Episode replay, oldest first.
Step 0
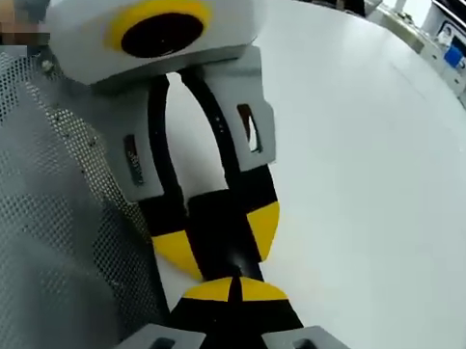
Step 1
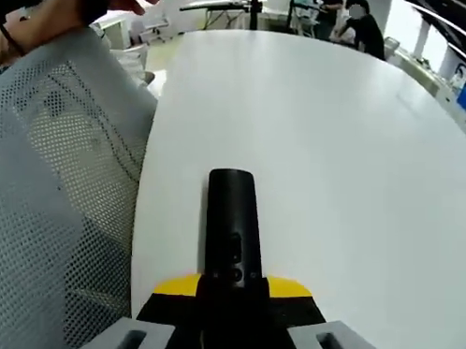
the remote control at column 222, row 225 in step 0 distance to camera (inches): 5
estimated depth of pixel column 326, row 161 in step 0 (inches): 7
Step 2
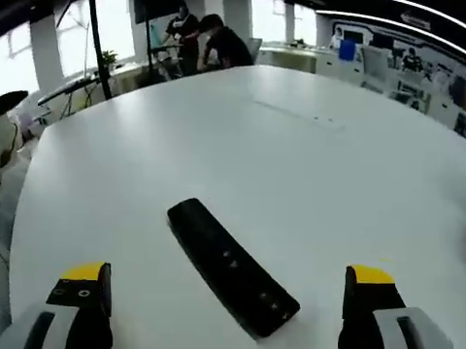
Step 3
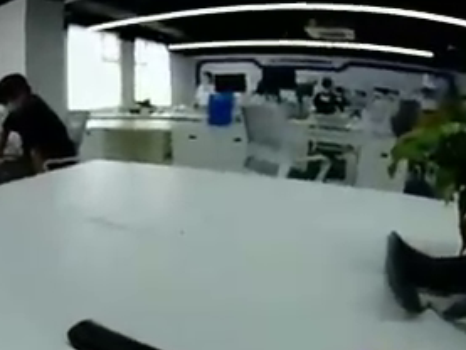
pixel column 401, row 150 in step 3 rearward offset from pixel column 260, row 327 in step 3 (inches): 6
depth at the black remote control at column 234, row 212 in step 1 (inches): 5
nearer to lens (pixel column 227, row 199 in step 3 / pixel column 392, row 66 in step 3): pixel column 227, row 199 in step 3
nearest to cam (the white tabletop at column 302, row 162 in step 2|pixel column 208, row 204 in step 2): pixel column 208, row 204 in step 2
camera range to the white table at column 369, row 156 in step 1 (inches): 8
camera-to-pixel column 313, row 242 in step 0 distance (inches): 6
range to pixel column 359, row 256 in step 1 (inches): 5
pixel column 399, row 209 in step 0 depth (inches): 7
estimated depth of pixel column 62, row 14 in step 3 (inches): 147
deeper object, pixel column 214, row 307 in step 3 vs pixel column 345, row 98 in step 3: pixel column 345, row 98 in step 3
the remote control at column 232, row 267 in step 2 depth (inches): 6
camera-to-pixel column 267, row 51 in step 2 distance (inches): 102
